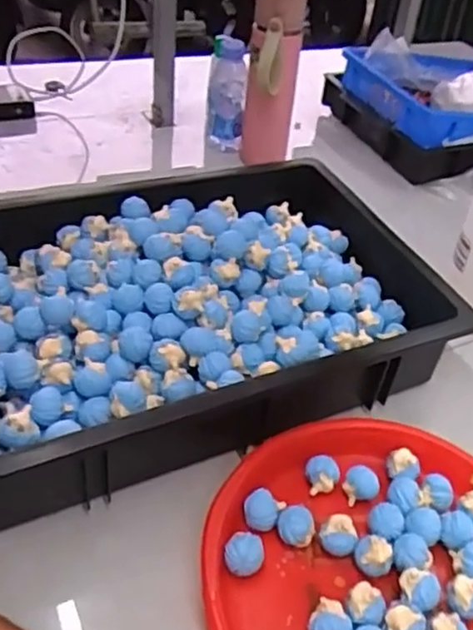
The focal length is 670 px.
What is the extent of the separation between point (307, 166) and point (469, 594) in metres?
0.470

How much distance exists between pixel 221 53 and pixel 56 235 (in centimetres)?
37.5

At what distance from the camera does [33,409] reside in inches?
20.10

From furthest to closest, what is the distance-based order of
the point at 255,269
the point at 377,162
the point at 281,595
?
the point at 377,162 > the point at 255,269 > the point at 281,595

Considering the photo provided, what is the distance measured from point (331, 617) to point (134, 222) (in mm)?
372

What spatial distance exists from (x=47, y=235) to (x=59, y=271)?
0.242ft

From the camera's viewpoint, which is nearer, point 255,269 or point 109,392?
point 109,392

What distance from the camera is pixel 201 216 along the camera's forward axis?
0.673m

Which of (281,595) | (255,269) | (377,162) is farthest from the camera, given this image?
(377,162)

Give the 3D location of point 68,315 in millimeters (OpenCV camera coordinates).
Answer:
(-139, -2, 571)

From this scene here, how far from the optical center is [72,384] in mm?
539

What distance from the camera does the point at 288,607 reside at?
478mm

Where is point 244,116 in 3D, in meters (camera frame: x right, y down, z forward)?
(0.011, -0.270, 0.883)

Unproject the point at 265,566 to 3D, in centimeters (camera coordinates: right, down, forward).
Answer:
(2.2, 17.9, 49.6)

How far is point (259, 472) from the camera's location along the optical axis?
53.2 centimetres

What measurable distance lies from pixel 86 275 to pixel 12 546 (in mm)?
221

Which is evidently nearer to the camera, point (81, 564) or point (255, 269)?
point (81, 564)

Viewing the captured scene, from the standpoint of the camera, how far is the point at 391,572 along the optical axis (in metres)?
0.490

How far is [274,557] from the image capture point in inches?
19.77

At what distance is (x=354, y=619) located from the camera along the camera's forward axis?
0.453 meters

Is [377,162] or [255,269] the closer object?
[255,269]

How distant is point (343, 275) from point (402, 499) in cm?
22.1

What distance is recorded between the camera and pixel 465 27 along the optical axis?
2346 millimetres
